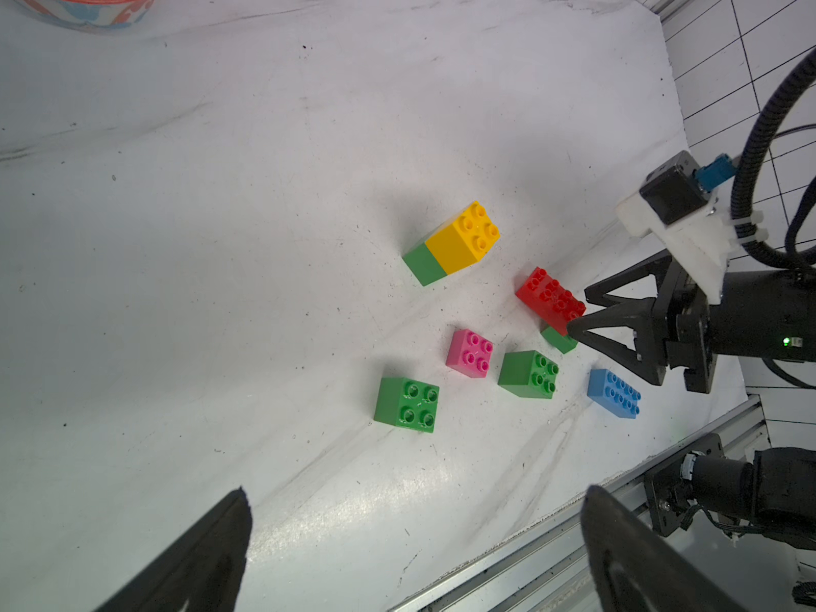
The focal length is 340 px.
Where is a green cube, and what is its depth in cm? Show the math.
Position in the image: (407, 398)
Edge pixels: (378, 397), (436, 409)
Span in the image = sqrt((436 - 378)^2 + (409 - 397)^2) = 59 px
Physical span: about 4.4 cm
Distance = focal length * physical span / span in the image = 340 * 4.4 / 59 = 25.4 cm
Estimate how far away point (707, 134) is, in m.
0.654
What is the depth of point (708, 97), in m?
0.649
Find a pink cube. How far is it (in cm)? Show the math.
Position in the image: (472, 349)
Edge pixels: (465, 374), (476, 333)
Span in the image = sqrt((476 - 465)^2 + (374 - 333)^2) = 42 px
Physical span: about 3.5 cm
Distance = focal length * physical span / span in the image = 340 * 3.5 / 42 = 28.3 cm
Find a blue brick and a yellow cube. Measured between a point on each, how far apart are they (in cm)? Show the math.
Blue brick: at (611, 391), depth: about 37.6 cm
Yellow cube: at (468, 234), depth: about 23.9 cm
Offset in the image plane: about 22.5 cm
Depth offset = 37.6 - 23.9 = 13.7 cm
Total distance = sqrt(offset in the image plane^2 + depth offset^2) = sqrt(22.5^2 + 13.7^2) = 26.3 cm
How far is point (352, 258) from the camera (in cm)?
27.8
